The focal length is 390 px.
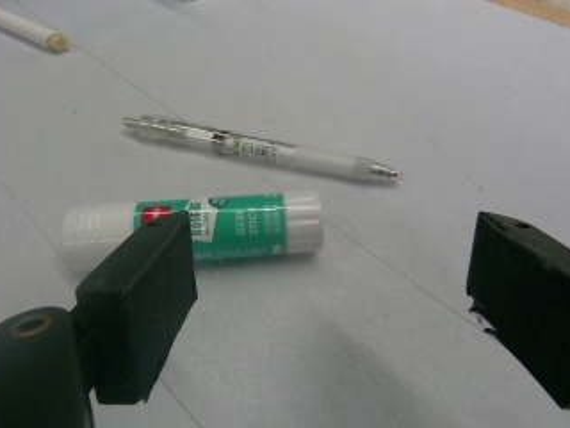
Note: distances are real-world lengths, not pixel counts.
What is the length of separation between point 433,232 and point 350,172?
0.162 feet

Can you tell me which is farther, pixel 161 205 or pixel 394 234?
pixel 394 234

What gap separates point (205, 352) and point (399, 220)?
0.334ft

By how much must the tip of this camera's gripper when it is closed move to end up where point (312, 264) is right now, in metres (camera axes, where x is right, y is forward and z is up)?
(-0.001, 0.051, -0.015)

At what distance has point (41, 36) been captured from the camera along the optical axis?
266 mm

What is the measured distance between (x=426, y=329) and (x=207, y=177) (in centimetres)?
12.2

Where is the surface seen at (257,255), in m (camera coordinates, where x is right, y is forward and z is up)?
(-0.011, 0.154, -0.017)

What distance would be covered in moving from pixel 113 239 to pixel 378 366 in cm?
10.6

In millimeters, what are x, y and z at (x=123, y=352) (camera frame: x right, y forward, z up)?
(-27, 67, -24)

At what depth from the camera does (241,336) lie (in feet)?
0.468

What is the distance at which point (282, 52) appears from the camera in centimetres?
27.5

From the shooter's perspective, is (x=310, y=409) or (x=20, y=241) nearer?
(x=310, y=409)

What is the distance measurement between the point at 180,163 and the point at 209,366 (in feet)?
0.348

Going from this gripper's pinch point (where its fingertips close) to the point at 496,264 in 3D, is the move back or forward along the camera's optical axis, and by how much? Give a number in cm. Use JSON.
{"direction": "back", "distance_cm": 2.8}

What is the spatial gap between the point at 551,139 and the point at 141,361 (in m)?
0.244

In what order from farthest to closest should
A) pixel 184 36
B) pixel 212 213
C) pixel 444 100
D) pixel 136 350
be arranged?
pixel 184 36 > pixel 444 100 > pixel 212 213 > pixel 136 350

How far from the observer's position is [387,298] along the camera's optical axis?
0.501 feet

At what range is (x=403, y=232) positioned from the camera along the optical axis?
174mm

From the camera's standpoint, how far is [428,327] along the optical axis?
145 millimetres

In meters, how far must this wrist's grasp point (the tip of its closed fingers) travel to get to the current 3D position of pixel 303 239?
0.039

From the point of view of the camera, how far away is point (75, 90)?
0.242 meters

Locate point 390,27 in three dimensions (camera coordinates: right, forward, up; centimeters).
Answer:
(8.4, 30.4, 14.8)

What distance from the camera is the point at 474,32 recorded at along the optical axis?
0.301 meters

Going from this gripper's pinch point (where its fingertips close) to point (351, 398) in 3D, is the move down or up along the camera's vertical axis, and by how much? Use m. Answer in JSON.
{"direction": "down", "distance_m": 0.056}

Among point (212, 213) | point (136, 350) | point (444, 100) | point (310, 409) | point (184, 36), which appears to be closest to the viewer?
point (136, 350)

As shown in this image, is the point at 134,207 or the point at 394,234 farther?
the point at 394,234

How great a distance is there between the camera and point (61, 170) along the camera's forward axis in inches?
7.74
